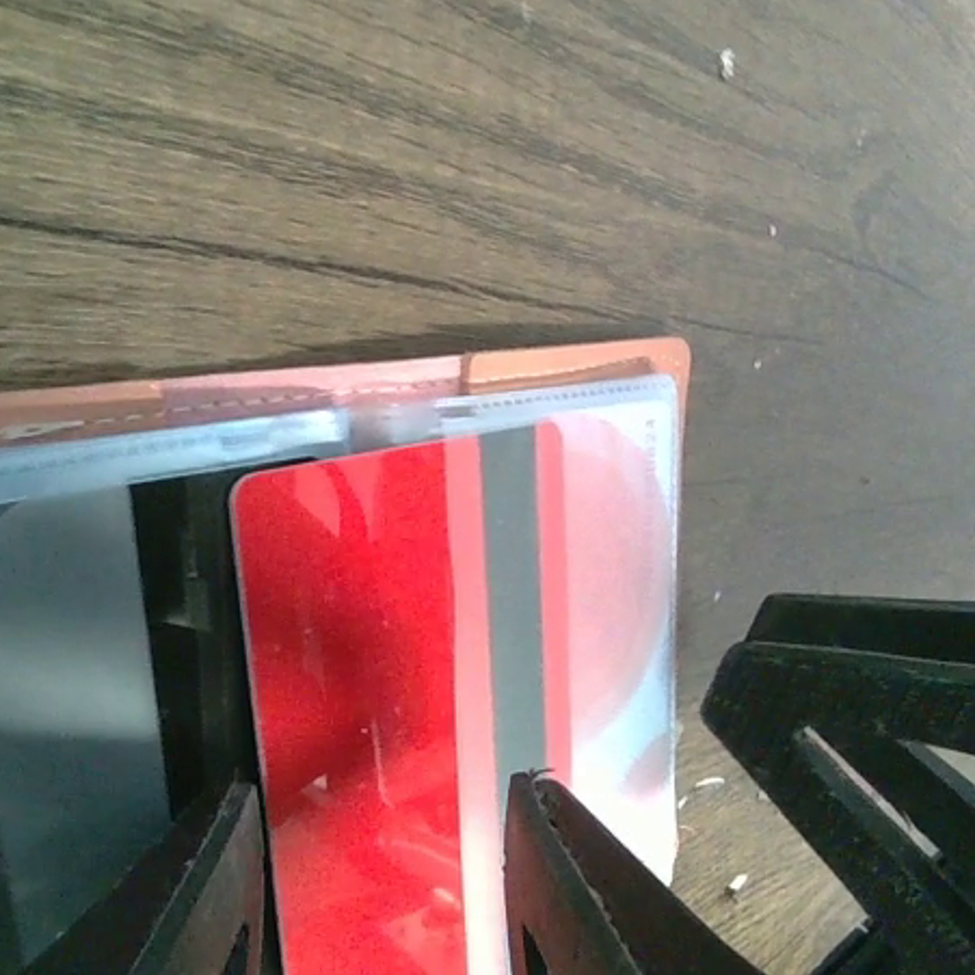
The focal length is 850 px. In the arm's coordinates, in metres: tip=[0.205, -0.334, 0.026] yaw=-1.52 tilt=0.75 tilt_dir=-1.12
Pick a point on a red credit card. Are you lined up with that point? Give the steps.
Red credit card: at (416, 636)
Going straight down, the gripper lands at: (327, 799)
Gap right in the picture ~ 0.015 m
Gap up in the picture ~ 0.018 m
Picture right, in the arm's axes = (cos(yaw), sin(yaw)) = (cos(-1.52), sin(-1.52)) = (0.051, -0.999)
Picture up, in the arm's axes = (-sin(yaw), cos(yaw)) = (0.999, 0.051)
Move = gap right * picture right + gap up * picture up = 0.015 * (0.051, -0.999) + 0.018 * (0.999, 0.051) = (0.019, -0.014) m
Target = tip + move = (0.205, -0.334) + (0.019, -0.014) = (0.224, -0.348) m
Length of the move = sqrt(0.019**2 + (-0.014)**2) = 0.024 m
Lined up (within 0.02 m)? 0.024 >= 0.02, so no
